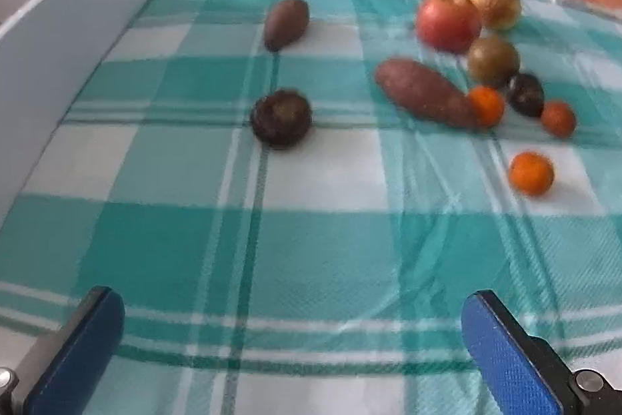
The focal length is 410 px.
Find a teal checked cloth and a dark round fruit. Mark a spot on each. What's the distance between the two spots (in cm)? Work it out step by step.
Teal checked cloth: at (296, 240), depth ≈ 23.0 cm
Dark round fruit: at (281, 118), depth ≈ 27.5 cm
Offset in the image plane ≈ 7.5 cm
Depth offset = 27.5 − 23.0 = 4.5 cm
Total distance = √(offset in the image plane² + depth offset²) = √(7.5² + 4.5²) = 8.7 cm
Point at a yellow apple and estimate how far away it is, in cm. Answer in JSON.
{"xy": [496, 3], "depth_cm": 39.8}
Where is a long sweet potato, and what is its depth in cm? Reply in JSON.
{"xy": [424, 93], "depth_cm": 28.7}
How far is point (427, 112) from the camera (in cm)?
29.1
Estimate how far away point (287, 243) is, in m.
0.229
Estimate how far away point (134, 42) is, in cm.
40.2
